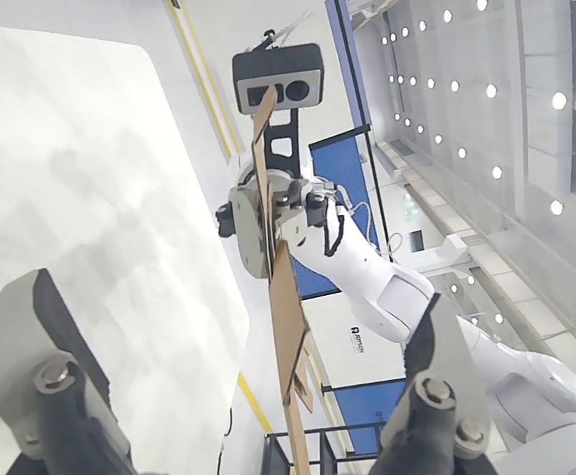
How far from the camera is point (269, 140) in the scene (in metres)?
0.331

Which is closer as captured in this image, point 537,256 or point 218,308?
point 218,308

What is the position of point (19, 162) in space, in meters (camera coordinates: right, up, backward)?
(-0.236, 0.068, -0.283)

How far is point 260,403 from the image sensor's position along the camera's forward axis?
2.246 metres

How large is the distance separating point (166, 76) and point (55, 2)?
0.933 meters

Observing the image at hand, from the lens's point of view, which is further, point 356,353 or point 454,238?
point 454,238

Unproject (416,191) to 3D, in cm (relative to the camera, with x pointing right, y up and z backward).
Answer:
(232.4, 81.5, -655.9)

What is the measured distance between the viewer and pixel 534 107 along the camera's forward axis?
459.0cm

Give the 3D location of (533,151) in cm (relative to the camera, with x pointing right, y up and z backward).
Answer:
(318.5, 110.6, -475.9)

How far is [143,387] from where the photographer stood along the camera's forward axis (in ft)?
1.200

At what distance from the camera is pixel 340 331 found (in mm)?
3728

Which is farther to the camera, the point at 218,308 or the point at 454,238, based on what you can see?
the point at 454,238

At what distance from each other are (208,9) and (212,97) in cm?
61.0

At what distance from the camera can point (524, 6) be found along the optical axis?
14.170ft

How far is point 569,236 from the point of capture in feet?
14.635

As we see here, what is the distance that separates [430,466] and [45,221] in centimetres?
34.6

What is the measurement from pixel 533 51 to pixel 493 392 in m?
5.216

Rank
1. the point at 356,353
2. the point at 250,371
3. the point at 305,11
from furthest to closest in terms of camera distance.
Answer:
the point at 356,353
the point at 305,11
the point at 250,371

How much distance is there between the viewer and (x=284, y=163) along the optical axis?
0.344 m

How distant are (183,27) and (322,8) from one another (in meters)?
1.052

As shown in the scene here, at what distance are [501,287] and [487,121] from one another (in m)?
2.472

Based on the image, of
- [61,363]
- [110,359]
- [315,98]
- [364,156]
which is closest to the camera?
[61,363]

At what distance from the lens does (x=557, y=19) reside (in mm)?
3936
